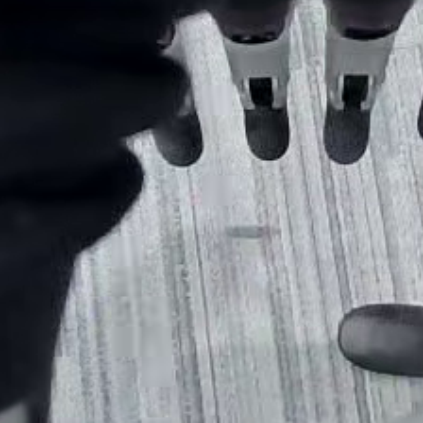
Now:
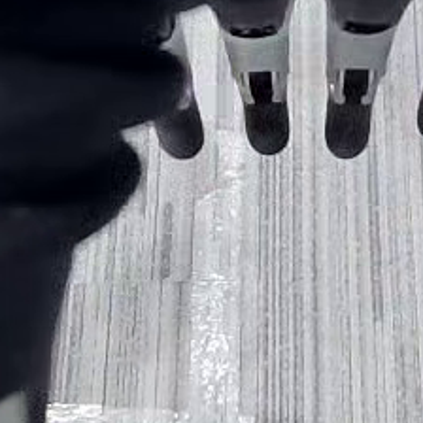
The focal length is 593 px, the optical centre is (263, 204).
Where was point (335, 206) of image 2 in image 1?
hidden
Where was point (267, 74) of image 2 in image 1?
on the gripper
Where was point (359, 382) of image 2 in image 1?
hidden
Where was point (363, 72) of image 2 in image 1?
on the gripper
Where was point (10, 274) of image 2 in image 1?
on the gripper
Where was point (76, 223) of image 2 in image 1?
on the gripper
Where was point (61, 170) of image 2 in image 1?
on the gripper
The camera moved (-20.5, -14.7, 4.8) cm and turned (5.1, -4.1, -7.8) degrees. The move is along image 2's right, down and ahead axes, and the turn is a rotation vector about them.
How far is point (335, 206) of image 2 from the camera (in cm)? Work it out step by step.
Match in image 1: hidden, so can't triangulate
Estimated depth ≈ 60.8 cm
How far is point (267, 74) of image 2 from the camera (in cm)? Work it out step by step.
Match in image 1: it moves with the camera, so can't triangulate
Estimated depth ≈ 16.1 cm
